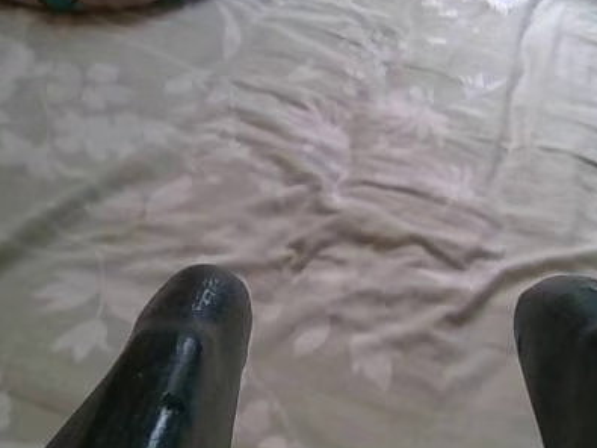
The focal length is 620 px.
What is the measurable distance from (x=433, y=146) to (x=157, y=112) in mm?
248

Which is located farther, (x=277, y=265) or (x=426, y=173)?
(x=426, y=173)

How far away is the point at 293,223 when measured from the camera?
0.464 metres

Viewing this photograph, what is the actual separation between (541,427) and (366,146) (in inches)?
18.59

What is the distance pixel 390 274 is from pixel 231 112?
0.704 ft

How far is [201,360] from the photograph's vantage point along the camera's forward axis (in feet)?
0.235

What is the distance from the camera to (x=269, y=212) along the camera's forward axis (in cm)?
46.8

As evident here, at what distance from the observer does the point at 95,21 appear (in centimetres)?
61.1

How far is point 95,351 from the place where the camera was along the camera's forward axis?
0.361m

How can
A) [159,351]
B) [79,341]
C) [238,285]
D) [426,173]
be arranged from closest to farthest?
[159,351], [238,285], [79,341], [426,173]

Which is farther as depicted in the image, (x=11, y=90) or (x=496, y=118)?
(x=496, y=118)

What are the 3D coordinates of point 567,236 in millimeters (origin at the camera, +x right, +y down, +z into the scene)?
(228, 11, 505)

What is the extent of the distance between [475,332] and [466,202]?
141 millimetres

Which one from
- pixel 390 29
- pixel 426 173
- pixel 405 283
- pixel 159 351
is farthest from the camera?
pixel 390 29

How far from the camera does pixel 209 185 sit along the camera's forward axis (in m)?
0.478

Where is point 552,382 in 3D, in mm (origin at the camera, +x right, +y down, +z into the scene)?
(37, 23, 86)

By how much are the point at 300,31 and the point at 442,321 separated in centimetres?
39.5

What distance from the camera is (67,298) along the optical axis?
384mm

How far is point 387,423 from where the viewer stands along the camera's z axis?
35.3 cm

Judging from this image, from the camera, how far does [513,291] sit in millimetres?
448

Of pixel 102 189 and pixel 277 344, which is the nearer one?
pixel 277 344

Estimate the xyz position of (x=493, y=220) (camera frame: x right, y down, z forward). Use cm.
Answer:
(16.3, -0.3, 50.6)

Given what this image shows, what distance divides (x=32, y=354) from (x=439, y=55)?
1.762ft
